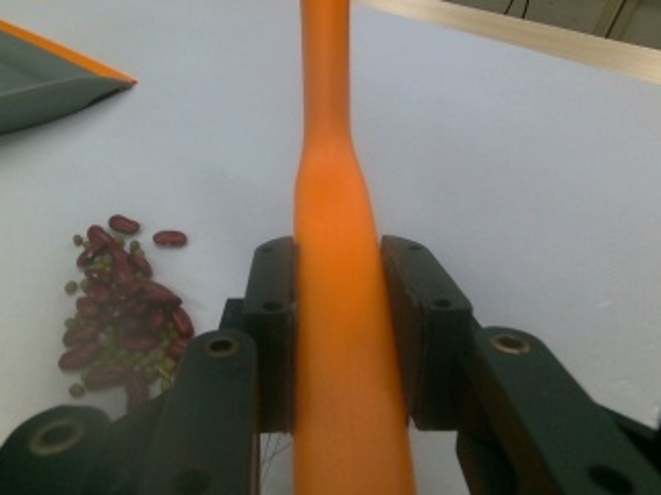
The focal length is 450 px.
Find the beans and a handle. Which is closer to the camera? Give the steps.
Beans: pixel (120, 310), depth ≈ 18.0 cm
Handle: pixel (329, 207), depth ≈ 9.4 cm
Depths: 9.4 < 18.0
Closer: handle
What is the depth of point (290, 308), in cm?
7.9
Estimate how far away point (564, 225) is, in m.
0.205
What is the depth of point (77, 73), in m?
0.299
